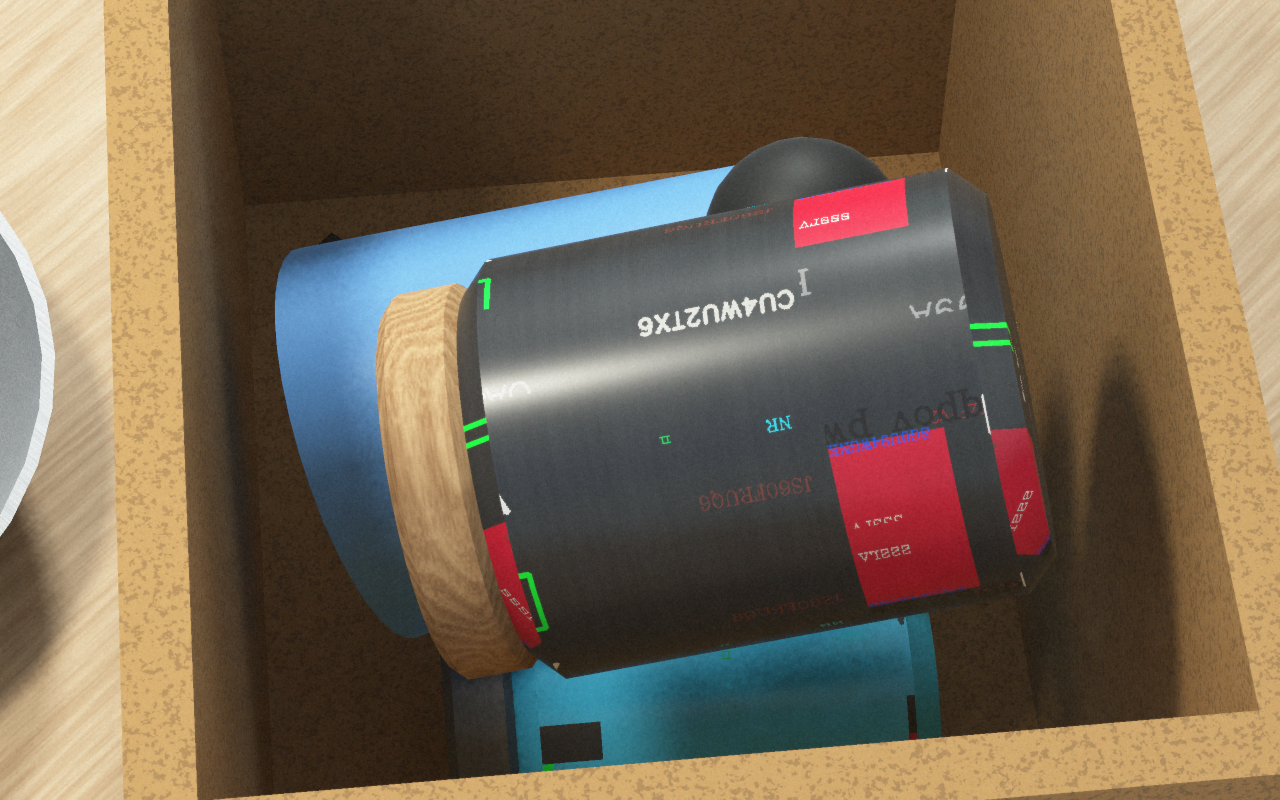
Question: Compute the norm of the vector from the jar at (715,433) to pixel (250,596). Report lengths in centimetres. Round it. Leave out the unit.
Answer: 20

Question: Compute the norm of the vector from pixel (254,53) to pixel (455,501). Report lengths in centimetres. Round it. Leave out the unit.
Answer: 26

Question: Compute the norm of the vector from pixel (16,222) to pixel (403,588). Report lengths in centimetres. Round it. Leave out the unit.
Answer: 22

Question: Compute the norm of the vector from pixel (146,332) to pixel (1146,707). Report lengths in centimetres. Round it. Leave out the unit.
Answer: 21

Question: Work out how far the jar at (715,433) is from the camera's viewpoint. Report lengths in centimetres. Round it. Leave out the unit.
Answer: 65

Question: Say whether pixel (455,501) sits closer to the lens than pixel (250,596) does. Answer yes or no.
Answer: Yes.

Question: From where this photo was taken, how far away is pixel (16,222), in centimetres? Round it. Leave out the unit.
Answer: 95

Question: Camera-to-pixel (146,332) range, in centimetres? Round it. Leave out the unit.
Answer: 66

